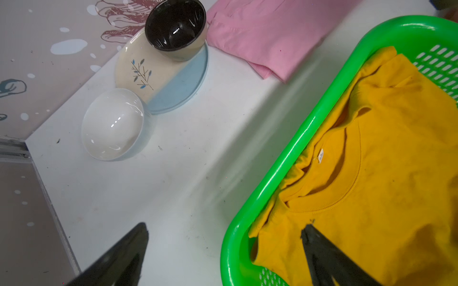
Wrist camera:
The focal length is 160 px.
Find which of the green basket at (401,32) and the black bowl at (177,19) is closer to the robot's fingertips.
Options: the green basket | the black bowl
the green basket

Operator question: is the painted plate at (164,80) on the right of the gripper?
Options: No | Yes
No

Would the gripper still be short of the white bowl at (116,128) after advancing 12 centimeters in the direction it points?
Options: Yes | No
Yes

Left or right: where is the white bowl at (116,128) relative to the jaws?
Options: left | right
left

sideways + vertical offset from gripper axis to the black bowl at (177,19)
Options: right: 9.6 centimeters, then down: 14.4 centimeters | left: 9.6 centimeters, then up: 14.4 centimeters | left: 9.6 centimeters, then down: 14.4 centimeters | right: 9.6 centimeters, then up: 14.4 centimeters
left: 9.6 centimeters, then up: 14.4 centimeters

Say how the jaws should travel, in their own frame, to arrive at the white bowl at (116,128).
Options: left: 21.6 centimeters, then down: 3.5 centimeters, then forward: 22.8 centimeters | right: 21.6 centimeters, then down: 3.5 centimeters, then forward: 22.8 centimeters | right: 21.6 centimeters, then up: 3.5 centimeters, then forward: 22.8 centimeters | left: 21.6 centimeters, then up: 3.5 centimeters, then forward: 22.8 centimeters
left: 21.6 centimeters, then down: 3.5 centimeters, then forward: 22.8 centimeters

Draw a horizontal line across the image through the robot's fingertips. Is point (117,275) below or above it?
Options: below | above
below

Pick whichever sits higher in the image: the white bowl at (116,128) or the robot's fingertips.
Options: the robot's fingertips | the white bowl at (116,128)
the white bowl at (116,128)

